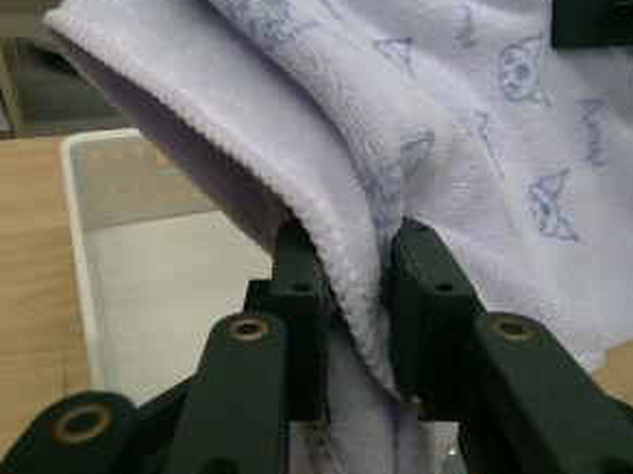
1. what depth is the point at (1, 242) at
34.8 cm.
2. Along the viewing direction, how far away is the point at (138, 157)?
35.1 cm.
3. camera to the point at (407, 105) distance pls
10.1 cm.
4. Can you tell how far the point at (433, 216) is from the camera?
12.5 cm.
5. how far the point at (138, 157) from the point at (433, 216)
28.5 cm.
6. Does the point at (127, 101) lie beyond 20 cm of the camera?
No.
